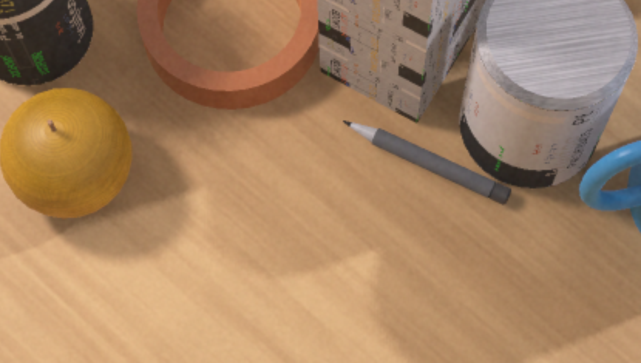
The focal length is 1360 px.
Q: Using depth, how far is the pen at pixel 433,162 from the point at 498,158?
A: 1.5 inches
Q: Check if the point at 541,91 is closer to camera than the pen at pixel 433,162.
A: yes
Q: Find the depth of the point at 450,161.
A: 27.6 inches
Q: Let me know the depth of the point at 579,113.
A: 24.1 inches
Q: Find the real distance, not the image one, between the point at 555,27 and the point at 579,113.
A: 1.6 inches
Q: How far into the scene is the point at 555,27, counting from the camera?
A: 24.2 inches
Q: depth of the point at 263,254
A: 27.4 inches
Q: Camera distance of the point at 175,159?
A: 28.1 inches
